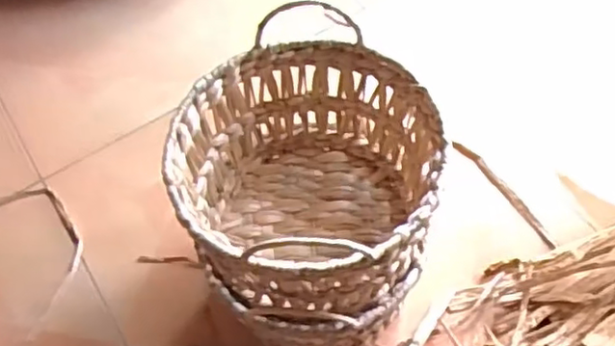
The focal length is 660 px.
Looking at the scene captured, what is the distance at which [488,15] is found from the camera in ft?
3.72

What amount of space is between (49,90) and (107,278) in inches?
14.42

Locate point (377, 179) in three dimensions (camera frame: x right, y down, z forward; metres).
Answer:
(0.082, 0.008, 0.766)

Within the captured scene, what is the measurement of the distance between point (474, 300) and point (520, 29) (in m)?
0.52

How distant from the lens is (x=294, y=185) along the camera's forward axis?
0.77 metres

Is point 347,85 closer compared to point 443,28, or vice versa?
point 347,85

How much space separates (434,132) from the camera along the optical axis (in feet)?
2.05

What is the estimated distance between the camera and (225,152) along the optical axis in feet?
2.40

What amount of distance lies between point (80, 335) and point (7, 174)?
0.31 meters

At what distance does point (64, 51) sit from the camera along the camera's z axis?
3.643ft

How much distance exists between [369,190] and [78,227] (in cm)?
42.8

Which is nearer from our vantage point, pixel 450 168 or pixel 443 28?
pixel 450 168

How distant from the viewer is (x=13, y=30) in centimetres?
116.0

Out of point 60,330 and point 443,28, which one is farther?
point 443,28

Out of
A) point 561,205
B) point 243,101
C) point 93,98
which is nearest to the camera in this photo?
point 243,101

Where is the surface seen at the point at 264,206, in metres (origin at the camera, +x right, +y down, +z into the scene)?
(-0.050, 0.039, 0.758)

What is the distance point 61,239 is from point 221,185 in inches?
12.16

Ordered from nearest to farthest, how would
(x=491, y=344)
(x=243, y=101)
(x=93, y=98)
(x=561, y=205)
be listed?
(x=243, y=101)
(x=491, y=344)
(x=561, y=205)
(x=93, y=98)

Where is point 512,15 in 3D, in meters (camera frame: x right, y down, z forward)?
(0.352, -0.270, 1.132)

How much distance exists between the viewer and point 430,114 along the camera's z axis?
25.04 inches

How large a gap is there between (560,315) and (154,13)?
0.81m

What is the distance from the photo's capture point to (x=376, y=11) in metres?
1.15

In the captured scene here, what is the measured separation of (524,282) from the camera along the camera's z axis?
2.642 feet
